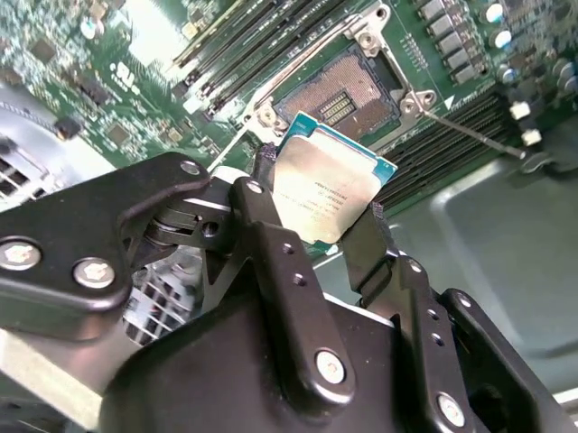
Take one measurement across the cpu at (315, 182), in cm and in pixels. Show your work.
True size ~ 4.3 cm
Endpoints: (276, 160), (363, 210)
Size in pixels = sqrt((363 - 276)**2 + (210 - 160)**2) = 100 px
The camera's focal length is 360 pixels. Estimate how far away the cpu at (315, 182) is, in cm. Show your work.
Depth = focal length * true size / size in pixels = 360 * 4.3 / 100 = 15.5 cm
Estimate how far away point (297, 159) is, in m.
0.140
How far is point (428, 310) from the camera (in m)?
0.094
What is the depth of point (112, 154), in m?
0.239
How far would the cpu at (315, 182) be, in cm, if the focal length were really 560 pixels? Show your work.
Depth = focal length * true size / size in pixels = 560 * 4.3 / 100 = 24.1 cm
